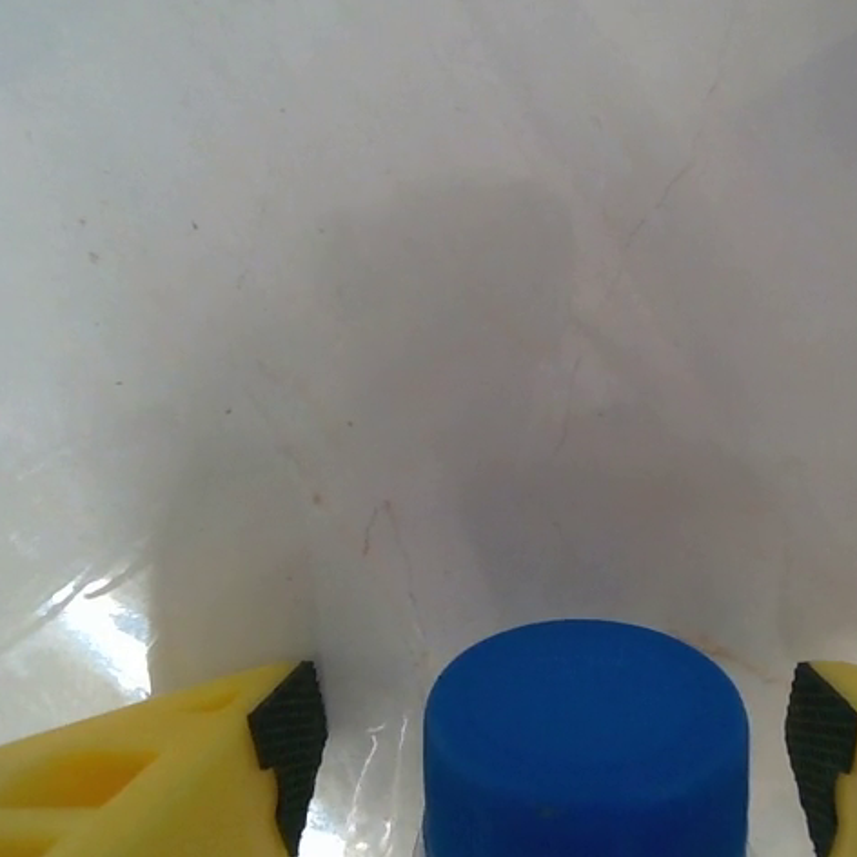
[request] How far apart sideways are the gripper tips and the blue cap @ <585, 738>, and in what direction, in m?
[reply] 0.003 right
